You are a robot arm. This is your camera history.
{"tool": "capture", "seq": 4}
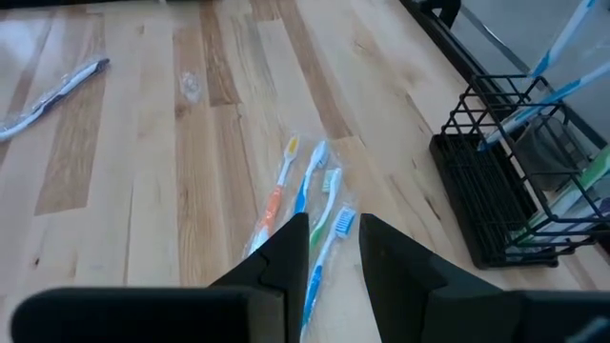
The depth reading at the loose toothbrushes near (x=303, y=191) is 321 millimeters.
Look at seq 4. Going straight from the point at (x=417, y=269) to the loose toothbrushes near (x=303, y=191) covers 256 millimeters.
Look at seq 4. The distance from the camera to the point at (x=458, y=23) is 2095 millimeters.
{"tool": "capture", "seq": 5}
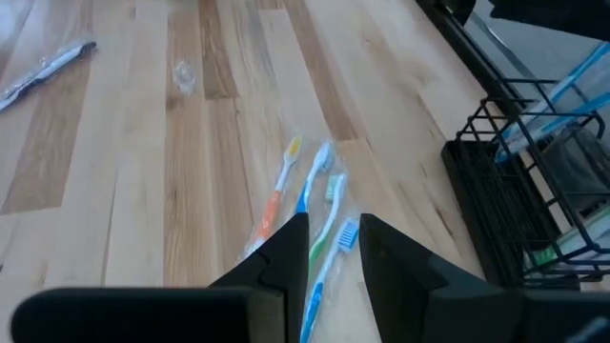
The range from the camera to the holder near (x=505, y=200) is 295 millimeters.
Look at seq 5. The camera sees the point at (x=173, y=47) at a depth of 403 millimeters.
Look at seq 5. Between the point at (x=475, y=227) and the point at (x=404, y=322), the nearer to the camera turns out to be the point at (x=404, y=322).
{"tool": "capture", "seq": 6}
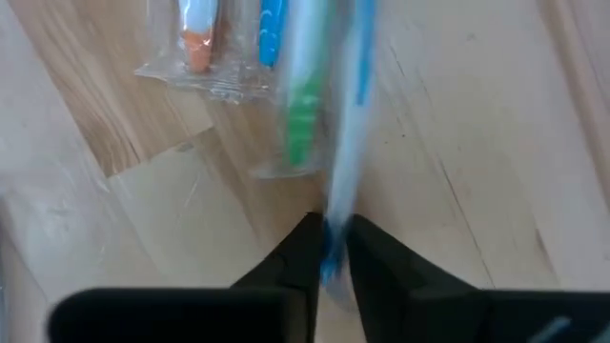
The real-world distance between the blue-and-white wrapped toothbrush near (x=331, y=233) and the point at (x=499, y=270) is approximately 63 millimeters.
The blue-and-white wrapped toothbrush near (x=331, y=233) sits 104 millimeters from the camera.
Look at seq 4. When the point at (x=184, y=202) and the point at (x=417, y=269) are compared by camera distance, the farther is the point at (x=184, y=202).
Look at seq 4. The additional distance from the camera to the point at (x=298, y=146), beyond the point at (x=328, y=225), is 61 millimeters.
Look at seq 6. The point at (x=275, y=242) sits 110 millimeters from the camera.
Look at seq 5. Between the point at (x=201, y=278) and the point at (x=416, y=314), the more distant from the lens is the point at (x=201, y=278).
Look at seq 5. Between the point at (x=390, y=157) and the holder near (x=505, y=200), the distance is 115 millimeters.
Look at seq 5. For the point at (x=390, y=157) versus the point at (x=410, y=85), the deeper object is the point at (x=410, y=85).
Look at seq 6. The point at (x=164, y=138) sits 106 millimeters from the camera.
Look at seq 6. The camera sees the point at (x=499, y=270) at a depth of 111 millimeters.
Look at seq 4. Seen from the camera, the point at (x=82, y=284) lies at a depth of 263 millimeters.
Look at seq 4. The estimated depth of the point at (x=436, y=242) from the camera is 300 millimeters.
